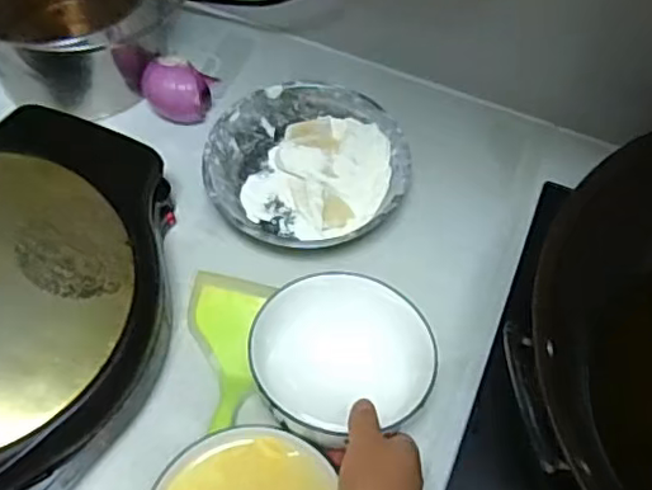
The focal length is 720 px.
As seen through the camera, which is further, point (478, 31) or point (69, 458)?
point (478, 31)

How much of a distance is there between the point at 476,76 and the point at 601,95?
5.37 inches

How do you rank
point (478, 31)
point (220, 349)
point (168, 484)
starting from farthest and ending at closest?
point (478, 31), point (220, 349), point (168, 484)

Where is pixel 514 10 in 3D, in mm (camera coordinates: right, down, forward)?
(202, -251, 761)

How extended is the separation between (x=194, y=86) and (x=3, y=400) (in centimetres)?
34.0

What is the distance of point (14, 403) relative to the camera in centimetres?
50.3

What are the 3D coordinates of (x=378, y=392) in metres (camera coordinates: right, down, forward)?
(0.046, 0.128, 0.631)

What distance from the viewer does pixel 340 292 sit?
63.9 cm

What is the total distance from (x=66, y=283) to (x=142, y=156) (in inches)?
5.28

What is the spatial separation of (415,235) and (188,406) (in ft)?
0.804

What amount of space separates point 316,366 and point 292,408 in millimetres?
41

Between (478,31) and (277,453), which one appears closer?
(277,453)

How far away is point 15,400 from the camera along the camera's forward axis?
504 mm

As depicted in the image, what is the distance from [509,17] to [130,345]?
1.698 ft

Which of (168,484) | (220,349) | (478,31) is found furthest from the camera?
(478,31)

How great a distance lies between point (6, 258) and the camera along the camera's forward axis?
547 millimetres

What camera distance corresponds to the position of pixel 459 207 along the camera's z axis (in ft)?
2.209

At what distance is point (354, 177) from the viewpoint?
68.6 centimetres

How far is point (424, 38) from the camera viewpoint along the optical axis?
790 mm

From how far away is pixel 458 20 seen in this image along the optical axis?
30.73 inches

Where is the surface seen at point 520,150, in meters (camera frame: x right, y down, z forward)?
(0.199, -0.096, 0.726)

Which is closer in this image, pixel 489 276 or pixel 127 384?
pixel 127 384

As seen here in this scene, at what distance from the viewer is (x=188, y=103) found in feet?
2.334
